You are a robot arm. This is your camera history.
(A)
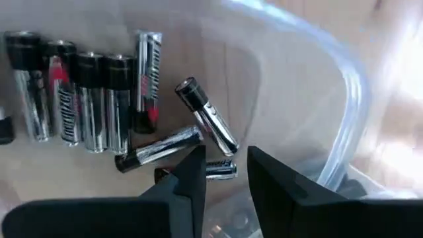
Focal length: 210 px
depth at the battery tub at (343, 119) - 120 millimetres
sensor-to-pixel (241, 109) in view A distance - 107 millimetres
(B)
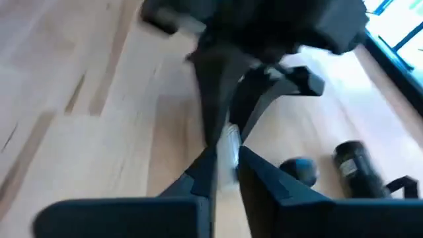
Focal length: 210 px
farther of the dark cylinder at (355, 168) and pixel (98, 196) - the dark cylinder at (355, 168)
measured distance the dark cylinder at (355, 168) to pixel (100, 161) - 217 millimetres
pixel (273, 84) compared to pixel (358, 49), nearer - pixel (273, 84)
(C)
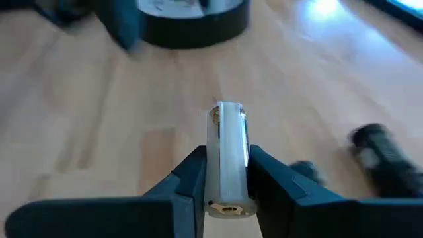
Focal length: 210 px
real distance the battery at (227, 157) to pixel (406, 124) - 221 millimetres
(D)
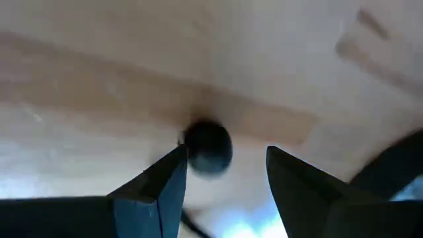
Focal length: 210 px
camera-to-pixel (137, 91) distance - 99 millimetres
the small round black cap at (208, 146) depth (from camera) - 116 millimetres
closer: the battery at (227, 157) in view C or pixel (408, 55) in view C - the battery at (227, 157) in view C
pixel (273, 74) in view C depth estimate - 268 millimetres
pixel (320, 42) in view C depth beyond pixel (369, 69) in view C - 47 millimetres
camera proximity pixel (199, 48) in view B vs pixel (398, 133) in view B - pixel (199, 48) in view B
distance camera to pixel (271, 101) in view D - 139 millimetres
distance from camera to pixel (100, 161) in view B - 154 millimetres
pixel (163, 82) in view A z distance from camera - 94 millimetres
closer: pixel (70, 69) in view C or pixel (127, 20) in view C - pixel (127, 20) in view C
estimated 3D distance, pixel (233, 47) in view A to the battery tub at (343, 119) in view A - 77 millimetres
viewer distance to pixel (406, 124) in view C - 209 millimetres
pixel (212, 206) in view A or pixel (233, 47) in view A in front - pixel (233, 47) in view A
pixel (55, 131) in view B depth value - 157 millimetres
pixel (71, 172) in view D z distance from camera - 110 millimetres
